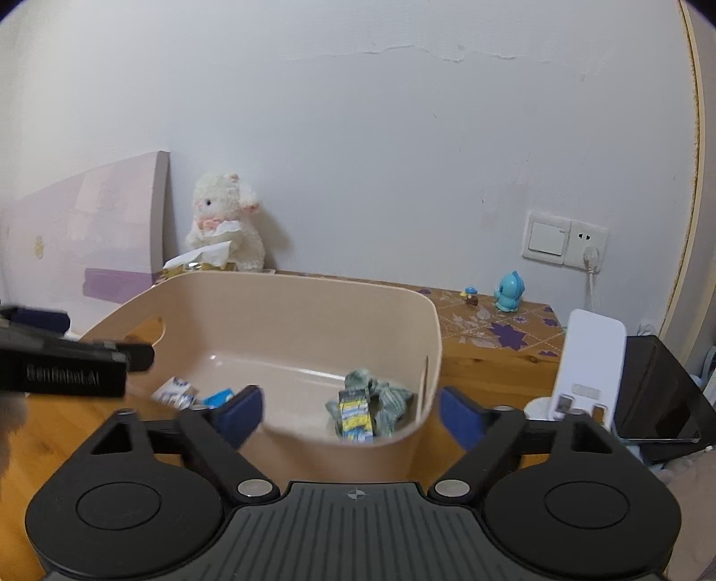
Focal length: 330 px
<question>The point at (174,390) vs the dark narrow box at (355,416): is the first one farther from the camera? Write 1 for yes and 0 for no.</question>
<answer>1</answer>
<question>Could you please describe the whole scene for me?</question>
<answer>A large open plastic bin holding a few small items sits on a wooden table against a wall, with black gripper parts in the foreground. Behind it are a plush toy, a patterned mat and small figurines, and on the right are a stand and a dark flat device.</answer>
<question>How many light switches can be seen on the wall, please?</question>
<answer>There is one light switch on the wall.</answer>
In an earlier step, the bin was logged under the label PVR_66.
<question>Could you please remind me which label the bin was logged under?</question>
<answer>PVR_66</answer>
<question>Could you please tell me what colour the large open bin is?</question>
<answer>Beige</answer>
